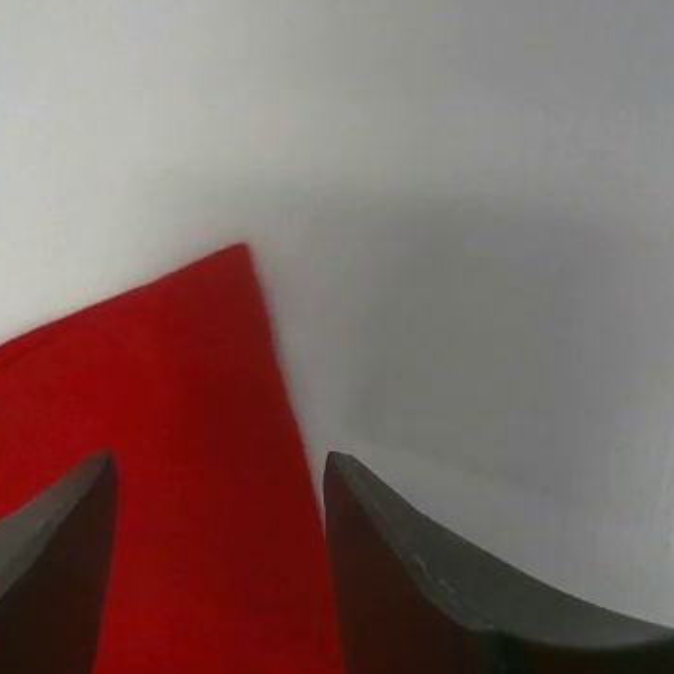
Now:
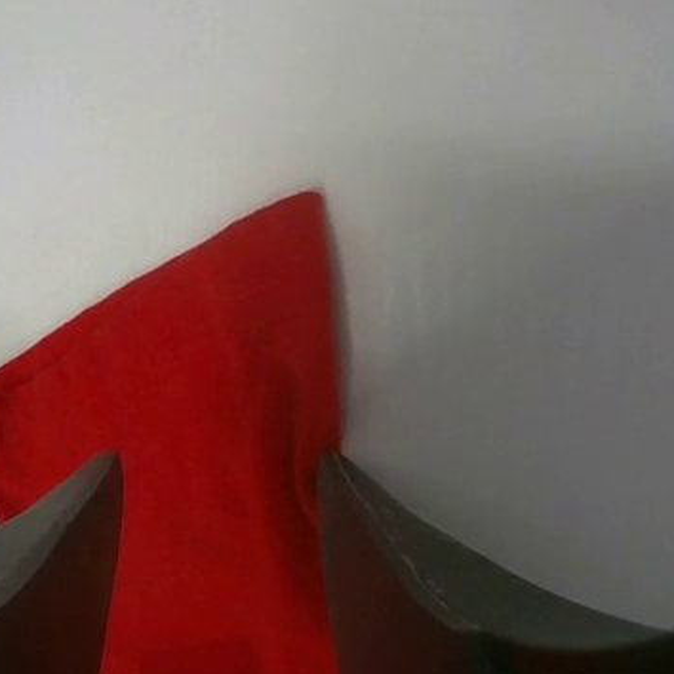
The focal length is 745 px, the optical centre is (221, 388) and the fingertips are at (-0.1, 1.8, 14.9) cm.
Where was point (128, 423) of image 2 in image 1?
[29, 468]
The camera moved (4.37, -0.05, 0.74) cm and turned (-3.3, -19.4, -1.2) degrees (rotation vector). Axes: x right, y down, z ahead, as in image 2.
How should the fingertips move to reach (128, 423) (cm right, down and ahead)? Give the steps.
Match in image 1: (29, 468)
Lens distortion: small
Corrected for the turn = (29, 468) rotated by (3.3, 19.4, 1.2) degrees = (285, 421)
Shift in x = 285 - 128 = 157 px
Pixels from centre = 285 - 221 = 64 px
Depth = (focal length * move right - pixels from centre * move ahead) / shift = (745 * 4.37 - 64 * 0.74) / 157 = (3255.65 - 47.36) / 157 = 3208.29 / 157 = 20.4 cm
Right of the camera = (x - centre x) * depth / focal length = (128 - 221) * 20.4 / 745 = -2.5 cm
Down from the camera = (y - centre y) * depth / focal length = (423 - 388) * 20.4 / 745 = 1.0 cm
Offset = (right, down, depth) - fingertips = (-2.5, 1.0, 20.4) - (-0.1, 1.8, 14.9) = (-2.4, -0.8, 5.5) cm
Between the fingers? no
